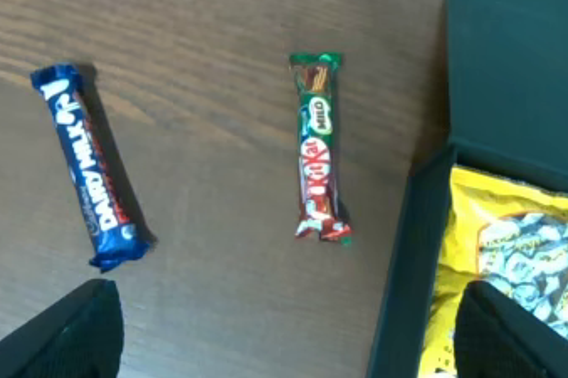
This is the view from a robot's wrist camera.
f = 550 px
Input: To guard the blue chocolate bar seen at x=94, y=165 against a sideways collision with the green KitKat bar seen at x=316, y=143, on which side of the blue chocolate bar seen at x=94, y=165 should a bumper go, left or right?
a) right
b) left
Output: a
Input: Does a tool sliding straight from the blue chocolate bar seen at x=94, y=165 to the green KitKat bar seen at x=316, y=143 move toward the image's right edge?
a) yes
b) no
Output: a
